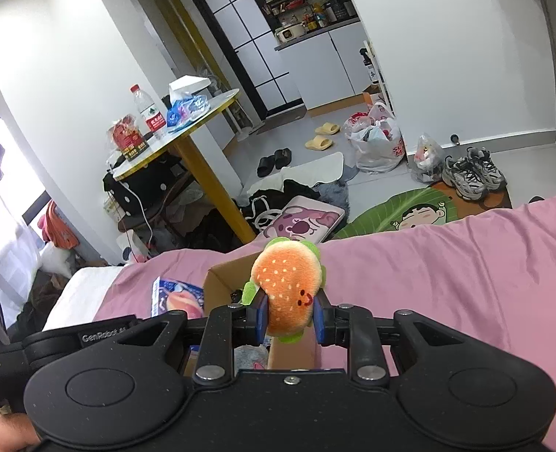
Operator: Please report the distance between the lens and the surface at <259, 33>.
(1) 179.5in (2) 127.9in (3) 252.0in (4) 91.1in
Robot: (4) 91.1in
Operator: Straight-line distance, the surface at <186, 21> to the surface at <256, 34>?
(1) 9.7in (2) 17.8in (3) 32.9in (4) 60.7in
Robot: (3) 32.9in
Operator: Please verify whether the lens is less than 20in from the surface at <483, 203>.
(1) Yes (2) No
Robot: (2) No
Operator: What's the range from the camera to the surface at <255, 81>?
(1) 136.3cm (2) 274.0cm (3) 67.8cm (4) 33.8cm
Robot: (2) 274.0cm
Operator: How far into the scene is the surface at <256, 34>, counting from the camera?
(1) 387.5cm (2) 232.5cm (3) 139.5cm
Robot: (2) 232.5cm
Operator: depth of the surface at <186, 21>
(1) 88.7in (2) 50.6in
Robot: (1) 88.7in
